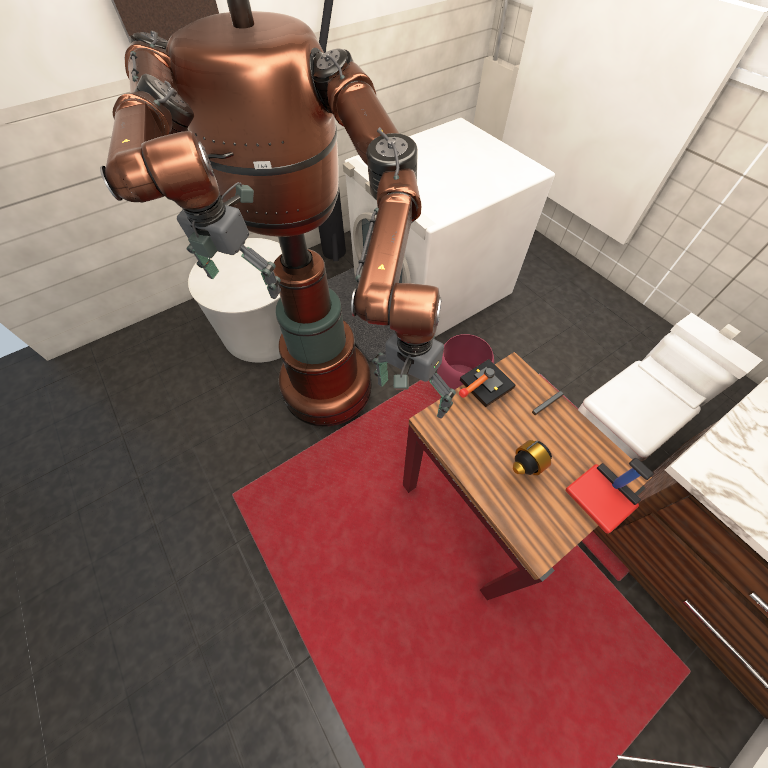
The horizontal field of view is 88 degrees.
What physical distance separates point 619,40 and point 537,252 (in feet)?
4.079

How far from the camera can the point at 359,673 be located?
5.219 feet

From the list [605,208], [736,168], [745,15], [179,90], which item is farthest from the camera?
[605,208]

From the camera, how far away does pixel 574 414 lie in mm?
1350

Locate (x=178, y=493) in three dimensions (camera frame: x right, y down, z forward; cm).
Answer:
(-105.8, 56.4, 202.1)

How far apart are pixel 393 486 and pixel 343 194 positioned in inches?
84.17

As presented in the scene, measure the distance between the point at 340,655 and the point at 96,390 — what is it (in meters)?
2.030

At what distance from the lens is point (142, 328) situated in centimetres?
262.1

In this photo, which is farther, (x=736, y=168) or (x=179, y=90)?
(x=736, y=168)

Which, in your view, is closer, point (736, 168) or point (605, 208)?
point (736, 168)

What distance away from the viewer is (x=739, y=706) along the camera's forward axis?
5.079 feet

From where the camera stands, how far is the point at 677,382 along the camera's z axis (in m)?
2.013

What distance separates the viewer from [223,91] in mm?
910

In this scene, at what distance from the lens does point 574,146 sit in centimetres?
247.7

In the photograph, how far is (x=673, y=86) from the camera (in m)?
1.930

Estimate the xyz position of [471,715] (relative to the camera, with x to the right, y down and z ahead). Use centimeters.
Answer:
(33.8, 128.2, 151.8)

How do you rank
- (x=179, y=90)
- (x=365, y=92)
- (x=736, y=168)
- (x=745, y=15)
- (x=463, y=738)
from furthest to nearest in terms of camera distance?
1. (x=736, y=168)
2. (x=745, y=15)
3. (x=463, y=738)
4. (x=179, y=90)
5. (x=365, y=92)

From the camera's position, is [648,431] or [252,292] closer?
[648,431]

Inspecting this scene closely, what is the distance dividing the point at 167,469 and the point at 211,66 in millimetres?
1847

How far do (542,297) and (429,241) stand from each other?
4.181ft

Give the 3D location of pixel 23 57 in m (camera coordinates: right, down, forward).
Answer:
(-1.439, -1.303, 1.567)

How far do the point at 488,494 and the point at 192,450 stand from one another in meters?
1.663

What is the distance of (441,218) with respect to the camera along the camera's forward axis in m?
1.844
